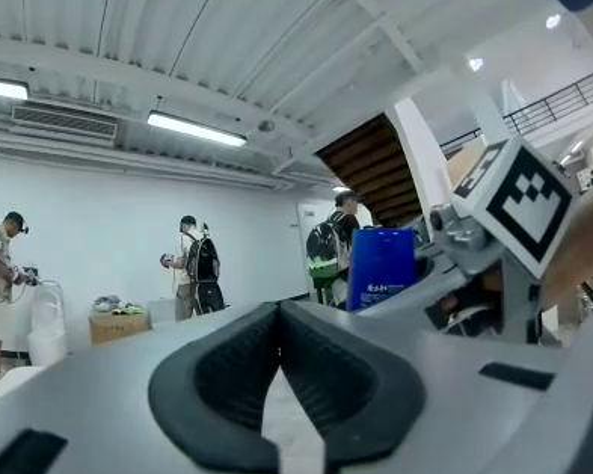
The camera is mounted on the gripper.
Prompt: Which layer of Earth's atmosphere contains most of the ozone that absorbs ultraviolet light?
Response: The stratosphere contains most of Earth's ozone.

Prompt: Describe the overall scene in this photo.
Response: A wide-angle view from a gripper looks across a bright indoor room with white walls and a ribbed ceiling. Three people stand in the background, some wearing backpacks, and a blue object stands beyond the gripper. A staircase and a railing are visible towards the upper right.

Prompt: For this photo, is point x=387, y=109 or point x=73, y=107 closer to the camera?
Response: Point x=73, y=107.

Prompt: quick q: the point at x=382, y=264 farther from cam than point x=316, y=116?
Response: No.

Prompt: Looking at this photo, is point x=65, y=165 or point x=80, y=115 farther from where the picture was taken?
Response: Point x=65, y=165.

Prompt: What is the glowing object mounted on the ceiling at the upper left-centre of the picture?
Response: A fluorescent-style light

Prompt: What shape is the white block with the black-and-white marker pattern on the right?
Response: A cube

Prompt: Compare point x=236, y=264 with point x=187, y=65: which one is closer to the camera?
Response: Point x=187, y=65.

